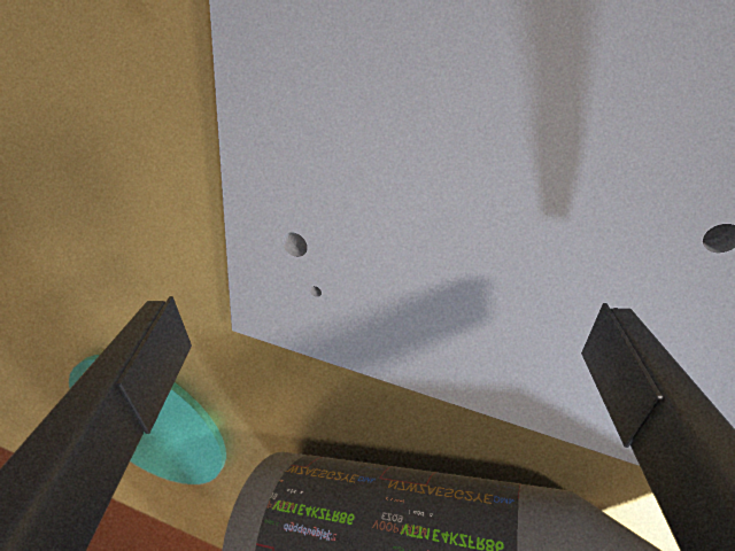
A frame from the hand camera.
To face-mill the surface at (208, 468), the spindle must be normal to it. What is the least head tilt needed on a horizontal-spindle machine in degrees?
90 deg
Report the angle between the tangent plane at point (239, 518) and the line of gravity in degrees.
22 deg
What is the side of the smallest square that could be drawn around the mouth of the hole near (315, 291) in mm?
4 millimetres
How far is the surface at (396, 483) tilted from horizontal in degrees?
69 deg
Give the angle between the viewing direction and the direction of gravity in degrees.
36 deg
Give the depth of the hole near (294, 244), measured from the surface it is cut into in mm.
5 millimetres
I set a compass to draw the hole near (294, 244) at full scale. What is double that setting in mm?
9 millimetres
